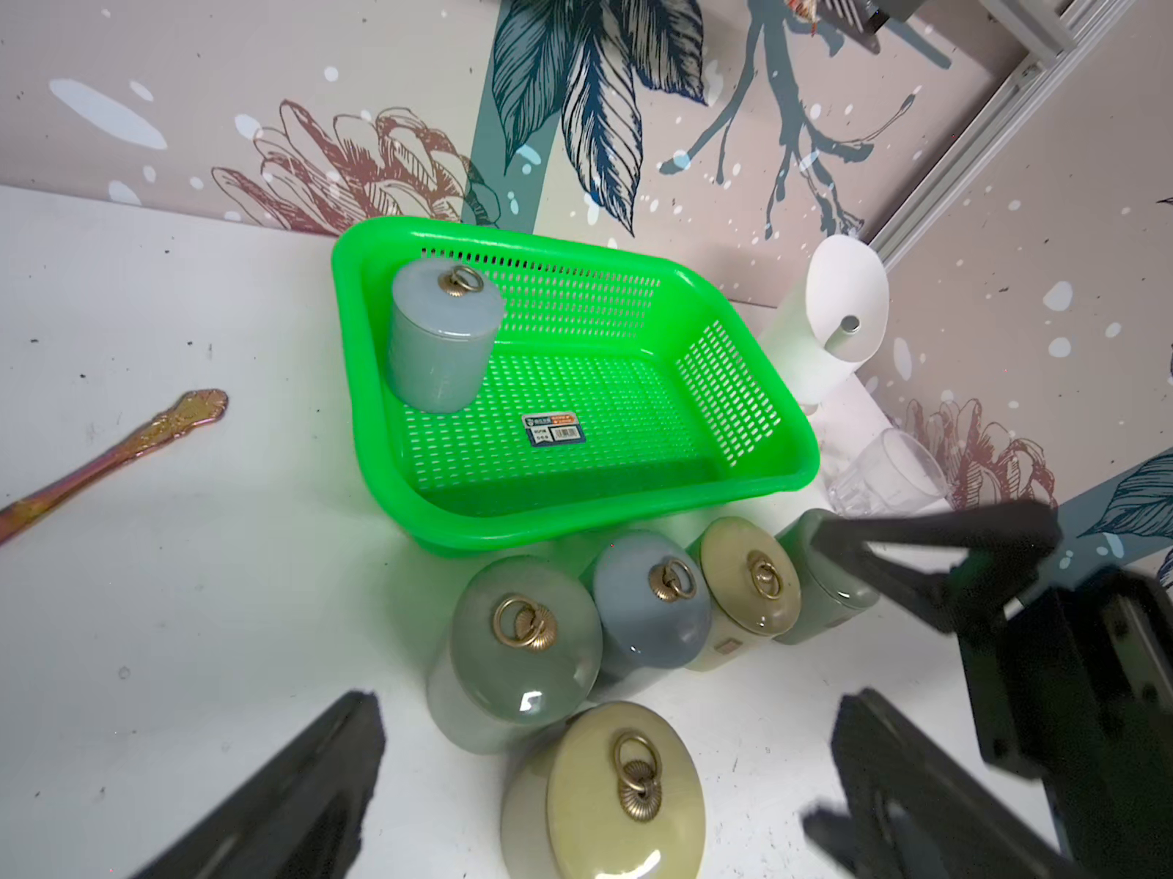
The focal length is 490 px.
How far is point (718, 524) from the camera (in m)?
0.350
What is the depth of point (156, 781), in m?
0.227
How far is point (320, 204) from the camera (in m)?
0.493
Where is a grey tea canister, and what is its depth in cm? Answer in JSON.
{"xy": [443, 335], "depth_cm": 34.4}
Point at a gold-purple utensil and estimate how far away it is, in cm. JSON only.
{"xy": [70, 488], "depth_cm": 27.6}
